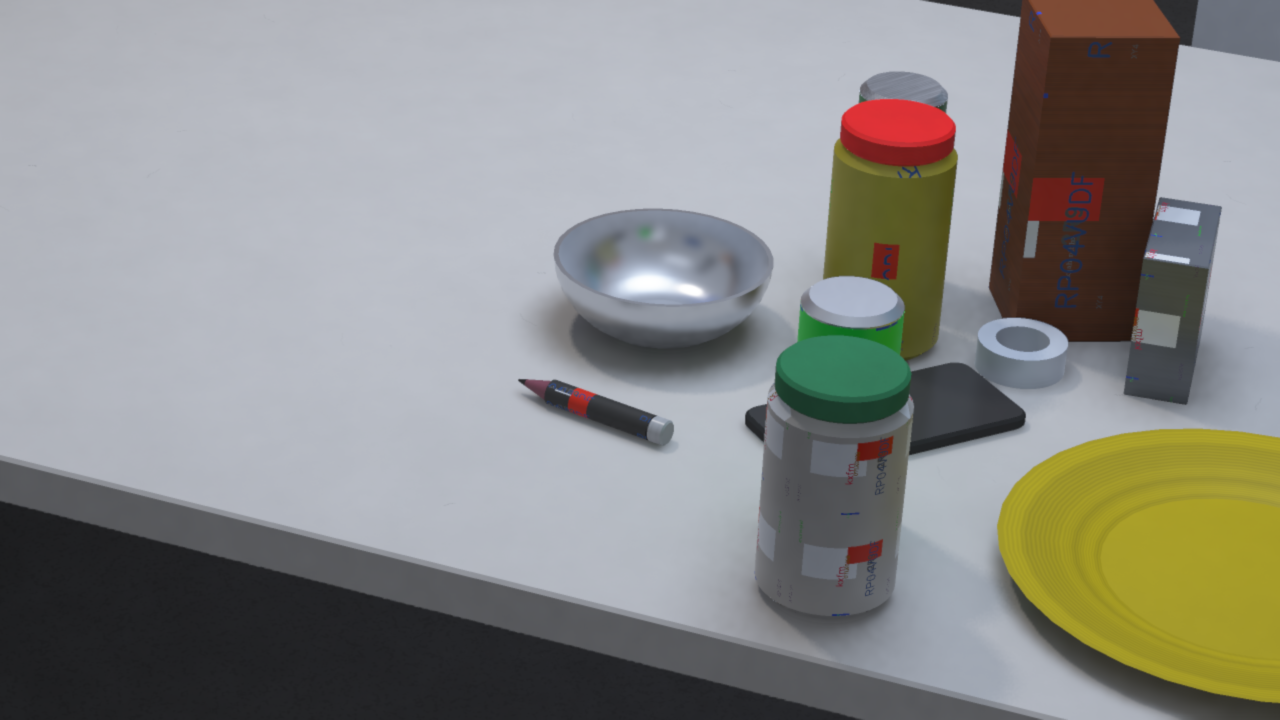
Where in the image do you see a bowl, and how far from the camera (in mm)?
(662, 274), 1654 mm

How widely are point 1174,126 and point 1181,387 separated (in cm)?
41.3

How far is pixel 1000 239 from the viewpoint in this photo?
1.649 metres

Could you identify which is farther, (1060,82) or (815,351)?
(1060,82)

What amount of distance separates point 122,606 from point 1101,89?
1.198 metres

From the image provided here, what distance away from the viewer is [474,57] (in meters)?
1.977

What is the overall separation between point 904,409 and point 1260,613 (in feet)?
0.719

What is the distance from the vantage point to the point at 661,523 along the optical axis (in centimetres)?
142.3

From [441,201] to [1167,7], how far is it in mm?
2313

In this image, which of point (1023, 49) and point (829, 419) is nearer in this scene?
point (829, 419)

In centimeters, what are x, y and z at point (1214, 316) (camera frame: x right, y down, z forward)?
(35.5, -2.7, 166.2)

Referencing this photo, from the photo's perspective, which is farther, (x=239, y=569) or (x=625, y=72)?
(x=239, y=569)

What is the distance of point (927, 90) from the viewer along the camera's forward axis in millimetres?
1612

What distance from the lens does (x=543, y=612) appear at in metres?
1.367

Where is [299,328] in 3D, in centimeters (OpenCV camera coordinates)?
(-20.2, -1.9, 159.7)

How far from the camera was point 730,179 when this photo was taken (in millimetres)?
1809

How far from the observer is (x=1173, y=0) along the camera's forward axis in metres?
3.883

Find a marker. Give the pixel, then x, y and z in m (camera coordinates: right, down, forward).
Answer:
(603, 410), at (-0.020, 0.028, 1.503)

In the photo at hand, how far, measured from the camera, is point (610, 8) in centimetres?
207.6
